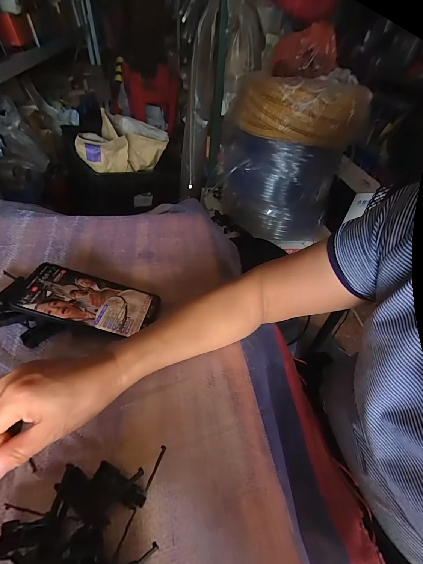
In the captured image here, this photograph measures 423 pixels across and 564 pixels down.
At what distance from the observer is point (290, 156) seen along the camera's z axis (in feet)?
2.54

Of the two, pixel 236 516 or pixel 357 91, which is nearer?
pixel 236 516

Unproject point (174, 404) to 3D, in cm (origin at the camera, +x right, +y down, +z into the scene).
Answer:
(-3.9, 12.9, 29.2)

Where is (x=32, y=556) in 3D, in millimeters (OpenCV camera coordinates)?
(-120, 185, 187)

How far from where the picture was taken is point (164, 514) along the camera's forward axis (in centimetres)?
23.3

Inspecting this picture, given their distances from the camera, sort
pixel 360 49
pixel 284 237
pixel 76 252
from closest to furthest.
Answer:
pixel 76 252
pixel 284 237
pixel 360 49

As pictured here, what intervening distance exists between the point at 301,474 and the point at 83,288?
355 mm

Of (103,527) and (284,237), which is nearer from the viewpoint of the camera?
(103,527)

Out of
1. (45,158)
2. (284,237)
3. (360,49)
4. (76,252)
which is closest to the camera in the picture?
(76,252)

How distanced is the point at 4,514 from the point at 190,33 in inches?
65.95

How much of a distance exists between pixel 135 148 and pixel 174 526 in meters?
1.14

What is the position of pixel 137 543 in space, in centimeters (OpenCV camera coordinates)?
(-5.9, 20.7, 21.9)

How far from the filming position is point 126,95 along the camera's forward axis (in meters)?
2.09

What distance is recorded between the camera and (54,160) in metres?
1.24

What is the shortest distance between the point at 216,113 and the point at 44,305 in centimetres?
105.5

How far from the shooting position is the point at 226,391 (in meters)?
0.30

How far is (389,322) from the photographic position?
8.95 inches

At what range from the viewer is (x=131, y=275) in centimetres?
42.3

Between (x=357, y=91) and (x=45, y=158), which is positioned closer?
(x=357, y=91)

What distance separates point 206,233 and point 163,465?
1.239 feet

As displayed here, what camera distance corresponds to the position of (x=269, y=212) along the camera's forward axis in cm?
88.6

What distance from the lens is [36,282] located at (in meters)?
0.35

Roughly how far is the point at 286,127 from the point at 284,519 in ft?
2.54
